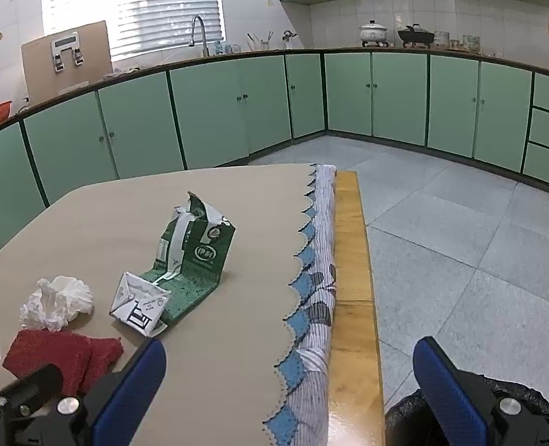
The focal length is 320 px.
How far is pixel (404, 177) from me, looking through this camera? About 168.7 centimetres.
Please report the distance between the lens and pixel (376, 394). About 15.7 centimetres.
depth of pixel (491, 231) About 112.8 centimetres.
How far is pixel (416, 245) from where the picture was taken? About 110.8 centimetres.
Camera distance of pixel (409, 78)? About 187.7 centimetres.
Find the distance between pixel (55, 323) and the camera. About 19.0 centimetres.
